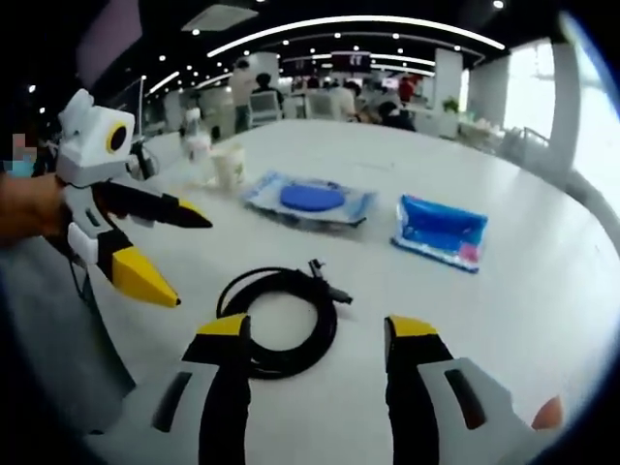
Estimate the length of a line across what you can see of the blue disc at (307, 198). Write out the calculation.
Actual size ≈ 10.1 cm
Edge pixels: (280, 196), (343, 201)
Size in pixels = √((343 − 280)² + (201 − 196)²) = 63 px
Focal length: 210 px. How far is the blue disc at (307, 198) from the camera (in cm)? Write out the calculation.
Distance = focal length × actual size / size in pixels = 210 × 10.1 / 63 = 33.7 cm
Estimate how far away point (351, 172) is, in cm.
42.3
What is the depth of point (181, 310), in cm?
17.5
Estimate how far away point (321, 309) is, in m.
0.175
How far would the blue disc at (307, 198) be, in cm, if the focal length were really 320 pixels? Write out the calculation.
Distance = focal length × actual size / size in pixels = 320 × 10.1 / 63 = 51.3 cm
